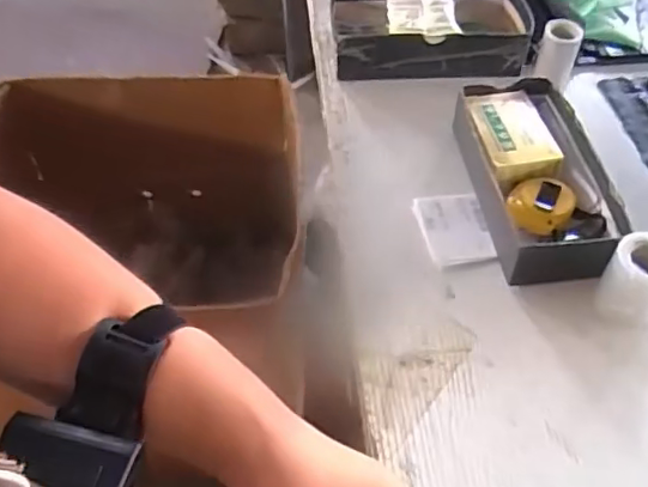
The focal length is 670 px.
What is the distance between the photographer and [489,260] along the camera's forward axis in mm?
598

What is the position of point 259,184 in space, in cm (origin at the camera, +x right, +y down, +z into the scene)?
(-13.5, -12.3, 140.8)

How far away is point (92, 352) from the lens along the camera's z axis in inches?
13.60

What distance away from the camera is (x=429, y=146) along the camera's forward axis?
2.262ft

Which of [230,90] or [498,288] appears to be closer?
[498,288]

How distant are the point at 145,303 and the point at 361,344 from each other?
0.235 metres

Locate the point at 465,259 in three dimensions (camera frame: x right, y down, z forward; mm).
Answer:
(129, 14, 603)

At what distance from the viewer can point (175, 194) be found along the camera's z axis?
1443mm

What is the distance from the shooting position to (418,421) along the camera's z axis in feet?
1.670

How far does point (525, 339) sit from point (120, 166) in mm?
1046

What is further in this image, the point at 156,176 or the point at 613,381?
the point at 156,176

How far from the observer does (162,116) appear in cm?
127.4

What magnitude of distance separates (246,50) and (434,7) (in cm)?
158.4

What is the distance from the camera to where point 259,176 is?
1.391 metres

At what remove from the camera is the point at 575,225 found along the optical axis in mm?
602

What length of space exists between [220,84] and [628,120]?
728 mm

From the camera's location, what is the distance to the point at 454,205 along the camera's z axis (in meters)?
0.648

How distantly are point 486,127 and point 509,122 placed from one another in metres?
0.024

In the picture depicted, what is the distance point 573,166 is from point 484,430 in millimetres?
262

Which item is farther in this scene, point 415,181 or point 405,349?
point 415,181

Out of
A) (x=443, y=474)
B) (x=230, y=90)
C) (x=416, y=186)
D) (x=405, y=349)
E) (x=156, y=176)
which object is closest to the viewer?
(x=443, y=474)

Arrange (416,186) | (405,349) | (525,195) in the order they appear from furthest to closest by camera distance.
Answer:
(416,186), (525,195), (405,349)

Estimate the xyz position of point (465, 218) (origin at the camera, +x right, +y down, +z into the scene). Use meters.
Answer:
(0.136, -0.024, 0.638)
